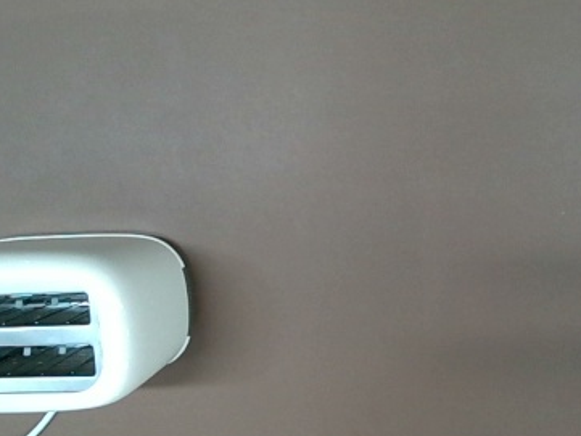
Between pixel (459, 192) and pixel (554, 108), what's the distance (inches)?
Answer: ~4.7 inches
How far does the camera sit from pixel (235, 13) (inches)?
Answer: About 24.6 inches.
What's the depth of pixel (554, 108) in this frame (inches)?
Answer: Approximately 23.2 inches.
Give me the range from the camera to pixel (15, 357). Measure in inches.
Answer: 22.1 inches from the camera.
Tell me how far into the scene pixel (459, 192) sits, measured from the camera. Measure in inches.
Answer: It's roughly 23.8 inches from the lens.
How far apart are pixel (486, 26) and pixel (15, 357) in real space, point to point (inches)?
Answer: roughly 20.7 inches
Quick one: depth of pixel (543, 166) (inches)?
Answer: 23.3 inches or so.
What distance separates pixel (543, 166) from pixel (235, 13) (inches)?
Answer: Somewhere around 13.0 inches.
